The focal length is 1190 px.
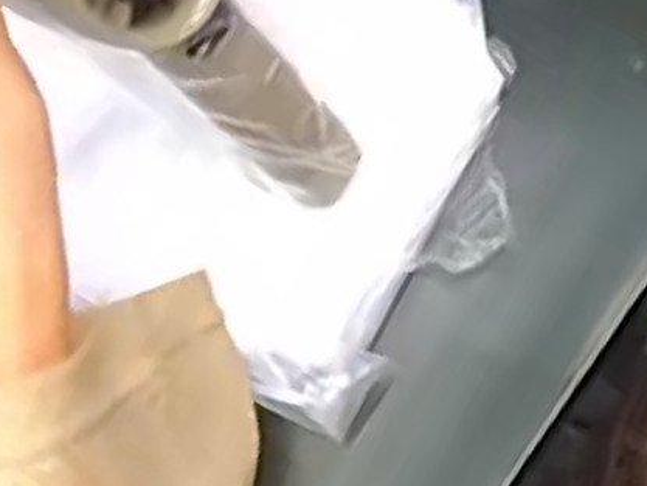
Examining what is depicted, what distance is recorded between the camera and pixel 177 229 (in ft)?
1.47

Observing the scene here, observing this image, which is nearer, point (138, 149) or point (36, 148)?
point (36, 148)

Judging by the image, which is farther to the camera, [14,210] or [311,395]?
[311,395]

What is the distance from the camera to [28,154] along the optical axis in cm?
28.7

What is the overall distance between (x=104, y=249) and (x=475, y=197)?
0.14 metres

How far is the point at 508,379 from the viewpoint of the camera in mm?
459

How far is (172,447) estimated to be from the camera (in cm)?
33.5

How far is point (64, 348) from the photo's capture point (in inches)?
11.31

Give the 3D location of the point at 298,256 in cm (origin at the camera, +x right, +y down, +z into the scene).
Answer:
(-0.9, 0.5, 45.4)

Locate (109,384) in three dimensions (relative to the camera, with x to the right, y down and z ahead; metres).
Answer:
(-0.054, 0.036, 0.308)

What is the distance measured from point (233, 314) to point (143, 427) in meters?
0.13

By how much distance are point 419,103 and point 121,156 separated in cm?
11.6

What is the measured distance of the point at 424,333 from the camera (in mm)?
447

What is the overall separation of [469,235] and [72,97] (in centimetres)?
15.4

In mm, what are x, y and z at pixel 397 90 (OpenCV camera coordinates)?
(29, -59, 464)

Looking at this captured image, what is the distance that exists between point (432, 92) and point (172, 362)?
0.572ft

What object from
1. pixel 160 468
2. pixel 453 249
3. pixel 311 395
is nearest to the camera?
pixel 160 468

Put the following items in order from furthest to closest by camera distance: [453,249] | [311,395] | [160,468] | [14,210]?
[453,249] → [311,395] → [160,468] → [14,210]

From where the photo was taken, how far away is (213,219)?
1.477 feet

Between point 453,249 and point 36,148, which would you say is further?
point 453,249

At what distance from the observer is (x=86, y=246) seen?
44.2cm

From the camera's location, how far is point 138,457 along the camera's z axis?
31.7 cm

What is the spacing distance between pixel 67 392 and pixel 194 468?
0.07 meters
